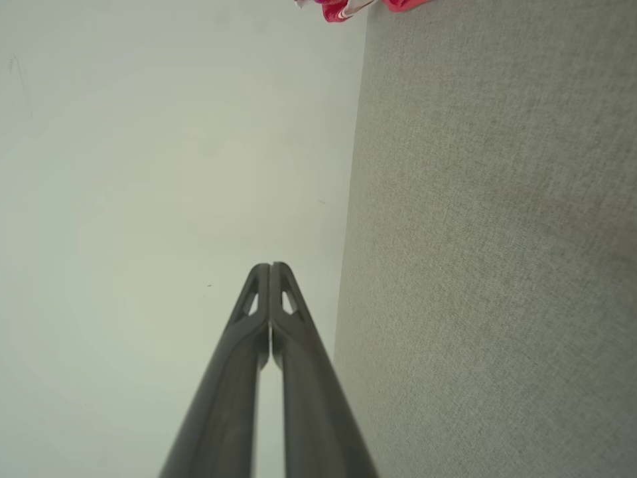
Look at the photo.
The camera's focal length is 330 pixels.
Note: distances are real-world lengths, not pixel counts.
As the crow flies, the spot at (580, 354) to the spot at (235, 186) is 54 centimeters.
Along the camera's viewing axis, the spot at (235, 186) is 59 centimeters out.
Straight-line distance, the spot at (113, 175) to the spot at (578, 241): 61 centimeters.
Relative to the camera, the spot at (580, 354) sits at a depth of 13 centimeters.
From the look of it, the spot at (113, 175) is 53 centimeters from the camera.
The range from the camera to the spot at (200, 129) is 54 centimeters.
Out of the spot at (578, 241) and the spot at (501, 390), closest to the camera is the spot at (578, 241).
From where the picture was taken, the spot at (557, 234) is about 15 centimeters away.
